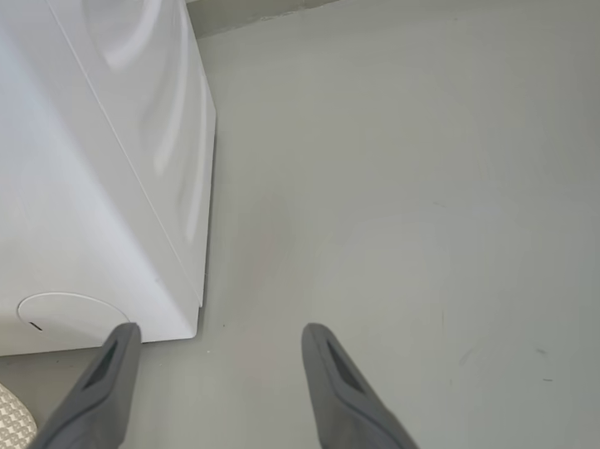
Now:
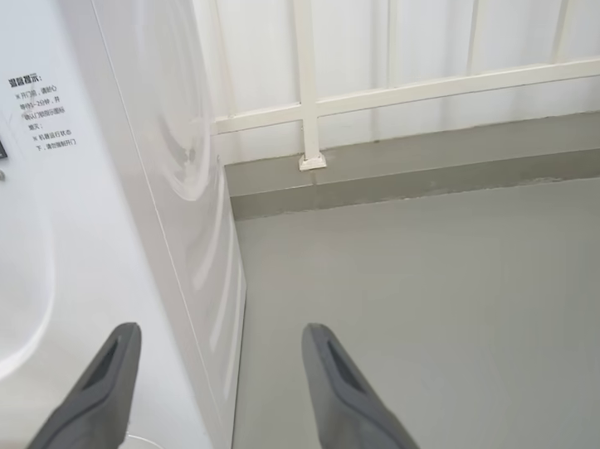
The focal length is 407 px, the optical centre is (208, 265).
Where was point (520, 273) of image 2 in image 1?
[563, 59]
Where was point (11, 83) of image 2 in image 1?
out of view
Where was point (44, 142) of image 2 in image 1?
out of view
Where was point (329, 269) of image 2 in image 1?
[319, 81]
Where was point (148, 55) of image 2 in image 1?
out of view
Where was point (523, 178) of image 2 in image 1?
out of view
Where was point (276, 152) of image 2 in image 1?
out of view
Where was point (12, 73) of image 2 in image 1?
out of view
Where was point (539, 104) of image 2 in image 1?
out of view
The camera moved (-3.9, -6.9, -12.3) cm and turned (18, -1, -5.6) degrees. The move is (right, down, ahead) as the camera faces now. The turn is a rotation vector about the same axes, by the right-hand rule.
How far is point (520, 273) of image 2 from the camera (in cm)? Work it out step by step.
Same point in image 1: (563, 59)
Lens distortion: too large to triangulate
Depth by eye ~ 67.9 cm
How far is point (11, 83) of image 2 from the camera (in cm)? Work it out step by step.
Same point in image 1: out of view, so can't triangulate
Depth by eye ~ 24.6 cm
